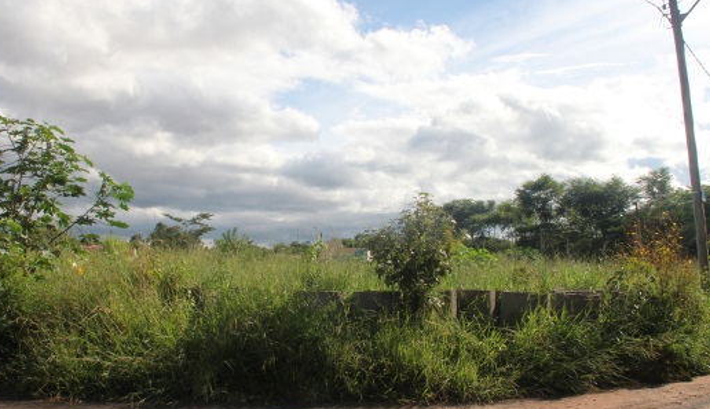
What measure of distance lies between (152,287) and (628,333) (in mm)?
5995

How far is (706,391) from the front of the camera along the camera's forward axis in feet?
22.5

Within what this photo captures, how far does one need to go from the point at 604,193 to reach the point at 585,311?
42.3m

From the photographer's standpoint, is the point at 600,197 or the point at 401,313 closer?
the point at 401,313

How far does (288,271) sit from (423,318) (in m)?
2.04

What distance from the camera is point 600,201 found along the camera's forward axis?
4682 centimetres

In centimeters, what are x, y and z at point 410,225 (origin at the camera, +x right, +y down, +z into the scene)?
(67, 25, 728)

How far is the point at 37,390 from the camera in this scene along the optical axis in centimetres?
616

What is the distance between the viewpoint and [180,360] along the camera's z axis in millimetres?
6221

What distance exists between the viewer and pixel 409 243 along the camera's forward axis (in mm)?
7201

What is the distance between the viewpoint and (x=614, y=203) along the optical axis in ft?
152

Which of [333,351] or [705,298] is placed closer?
[333,351]

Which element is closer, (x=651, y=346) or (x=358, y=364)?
(x=358, y=364)

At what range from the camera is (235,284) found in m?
7.50

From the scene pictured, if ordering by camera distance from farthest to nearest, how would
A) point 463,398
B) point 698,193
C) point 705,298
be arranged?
point 698,193, point 705,298, point 463,398

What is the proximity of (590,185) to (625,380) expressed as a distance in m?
43.8

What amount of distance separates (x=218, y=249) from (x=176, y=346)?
10.6ft

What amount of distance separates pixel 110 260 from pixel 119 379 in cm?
261

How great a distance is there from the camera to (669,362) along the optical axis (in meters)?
7.45

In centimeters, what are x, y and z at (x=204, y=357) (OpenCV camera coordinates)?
(-157, 159, 625)

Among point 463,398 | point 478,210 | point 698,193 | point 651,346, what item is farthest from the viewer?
point 478,210

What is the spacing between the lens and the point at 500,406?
19.8ft

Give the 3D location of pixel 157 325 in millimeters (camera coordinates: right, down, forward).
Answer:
(-2188, 1342, 6636)
